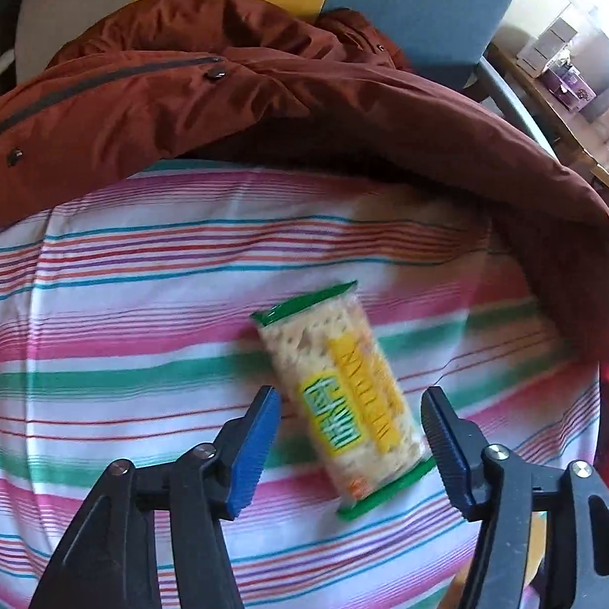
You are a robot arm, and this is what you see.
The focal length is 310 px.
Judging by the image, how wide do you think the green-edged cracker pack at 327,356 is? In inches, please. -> Roughly 1.9in.
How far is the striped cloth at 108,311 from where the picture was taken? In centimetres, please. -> Roughly 11.5cm.
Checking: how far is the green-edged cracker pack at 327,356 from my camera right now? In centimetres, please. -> About 13.2cm from the camera.
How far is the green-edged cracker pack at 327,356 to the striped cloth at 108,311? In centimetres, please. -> 11.1cm
